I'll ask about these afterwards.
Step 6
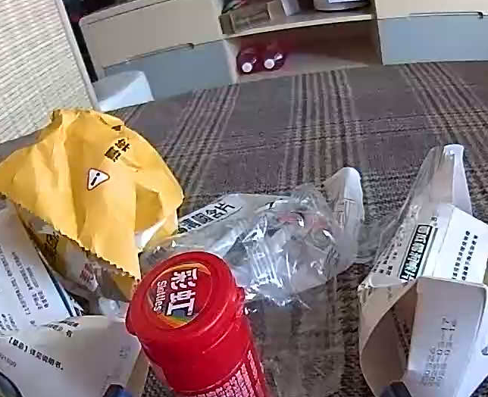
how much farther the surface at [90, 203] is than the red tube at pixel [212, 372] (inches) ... 3.0
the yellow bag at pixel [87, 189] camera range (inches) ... 7.3
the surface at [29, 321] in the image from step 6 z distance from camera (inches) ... 7.2
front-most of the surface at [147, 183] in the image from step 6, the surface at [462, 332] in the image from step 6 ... surface at [462, 332] in the image from step 6
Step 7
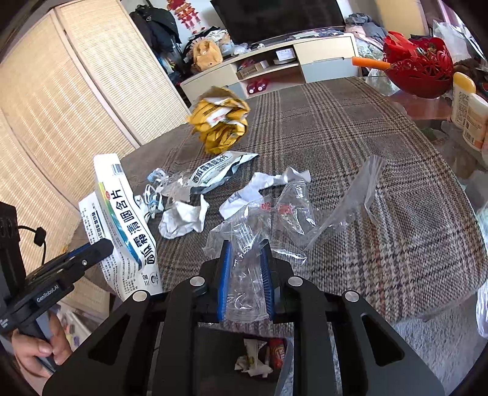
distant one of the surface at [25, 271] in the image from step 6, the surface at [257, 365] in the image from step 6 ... surface at [25, 271] in the image from step 6
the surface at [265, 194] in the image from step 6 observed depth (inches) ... 12.7
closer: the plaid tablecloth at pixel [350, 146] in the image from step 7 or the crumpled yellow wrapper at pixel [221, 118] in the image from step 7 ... plaid tablecloth
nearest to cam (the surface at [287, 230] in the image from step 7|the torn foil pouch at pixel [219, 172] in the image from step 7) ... surface at [287, 230] in the image from step 7
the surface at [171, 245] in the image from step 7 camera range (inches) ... 9.1
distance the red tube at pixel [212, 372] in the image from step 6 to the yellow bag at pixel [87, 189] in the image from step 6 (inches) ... 4.2
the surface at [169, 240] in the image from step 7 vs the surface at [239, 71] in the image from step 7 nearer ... surface at [169, 240] in the image from step 7
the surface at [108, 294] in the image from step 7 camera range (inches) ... 25.3
